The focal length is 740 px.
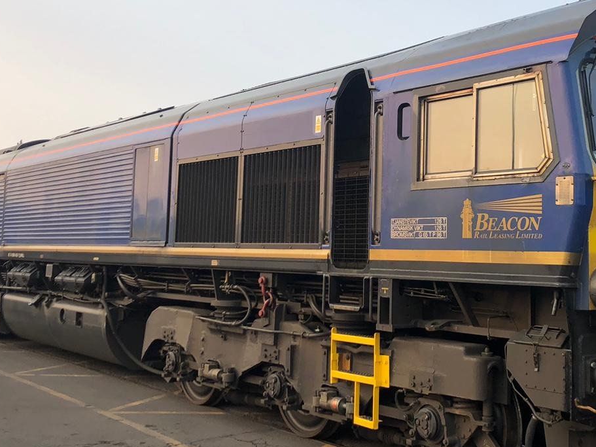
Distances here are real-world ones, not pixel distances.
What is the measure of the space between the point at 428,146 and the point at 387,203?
2.12 feet

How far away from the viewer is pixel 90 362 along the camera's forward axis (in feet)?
43.2

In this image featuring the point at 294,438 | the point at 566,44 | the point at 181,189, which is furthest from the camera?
the point at 181,189

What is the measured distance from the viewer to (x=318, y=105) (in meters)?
7.52

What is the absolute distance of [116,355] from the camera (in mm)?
11247

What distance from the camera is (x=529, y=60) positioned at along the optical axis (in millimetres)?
5347

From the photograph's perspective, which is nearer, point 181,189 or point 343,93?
point 343,93

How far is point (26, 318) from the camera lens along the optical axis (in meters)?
13.7

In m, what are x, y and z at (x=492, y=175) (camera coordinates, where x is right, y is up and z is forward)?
(1.49, 0.37, 5.54)

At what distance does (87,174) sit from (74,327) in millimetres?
2409

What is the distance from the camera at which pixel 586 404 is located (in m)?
4.93

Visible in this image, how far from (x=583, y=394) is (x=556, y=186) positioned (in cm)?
143

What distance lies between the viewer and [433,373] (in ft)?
19.3

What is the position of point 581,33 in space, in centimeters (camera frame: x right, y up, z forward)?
(205, 137, 512)

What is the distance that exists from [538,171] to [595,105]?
26.3 inches

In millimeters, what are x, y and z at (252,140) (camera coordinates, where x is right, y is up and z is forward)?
(-519, 959, 8546)

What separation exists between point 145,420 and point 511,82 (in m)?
5.74

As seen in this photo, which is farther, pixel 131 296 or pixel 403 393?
pixel 131 296

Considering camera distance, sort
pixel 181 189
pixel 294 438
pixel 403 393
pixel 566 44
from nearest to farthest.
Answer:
pixel 566 44 → pixel 403 393 → pixel 294 438 → pixel 181 189

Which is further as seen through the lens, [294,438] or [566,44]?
[294,438]

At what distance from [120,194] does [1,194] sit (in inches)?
203

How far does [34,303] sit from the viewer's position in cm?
1339

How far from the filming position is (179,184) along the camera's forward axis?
32.3 ft
